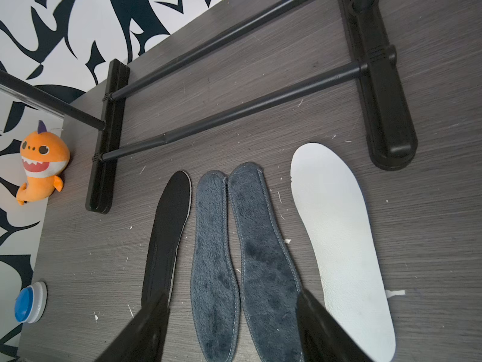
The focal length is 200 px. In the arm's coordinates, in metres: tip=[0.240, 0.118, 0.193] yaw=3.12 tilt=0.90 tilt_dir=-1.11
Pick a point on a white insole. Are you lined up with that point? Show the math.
White insole: at (327, 194)
Where the gripper would land if lowered straight down: (312, 270)
Error right in the picture ≈ 0.028 m
Error up in the picture ≈ 0.083 m
Picture right, in the arm's axes = (cos(yaw), sin(yaw)) = (cos(3.12), sin(3.12)) = (-1.000, 0.022)
Picture up, in the arm's axes = (-sin(yaw), cos(yaw)) = (-0.022, -1.000)
Move = error right · picture right + error up · picture up = 0.028 · (-1.000, 0.022) + 0.083 · (-0.022, -1.000) = (-0.030, -0.082) m
New position = tip + move = (0.240, 0.118) + (-0.030, -0.082) = (0.210, 0.036) m
Length of the move = √((-0.030)² + (-0.082)²) = 0.087 m
Lined up (within 0.02 m)? 0.087 ≥ 0.02, so no
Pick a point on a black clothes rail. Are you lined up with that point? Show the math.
Black clothes rail: at (391, 137)
Where the gripper would land if lowered straight down: (312, 270)
Error right in the picture ≈ 0.095 m
Error up in the picture ≈ 0.122 m
Picture right, in the arm's axes = (cos(yaw), sin(yaw)) = (cos(3.12), sin(3.12)) = (-1.000, 0.022)
Picture up, in the arm's axes = (-sin(yaw), cos(yaw)) = (-0.022, -1.000)
Move = error right · picture right + error up · picture up = 0.095 · (-1.000, 0.022) + 0.122 · (-0.022, -1.000) = (-0.098, -0.120) m
New position = tip + move = (0.240, 0.118) + (-0.098, -0.120) = (0.142, -0.002) m
Length of the move = √((-0.098)² + (-0.120)²) = 0.155 m
Lined up (within 0.02 m)? 0.155 ≥ 0.02, so no
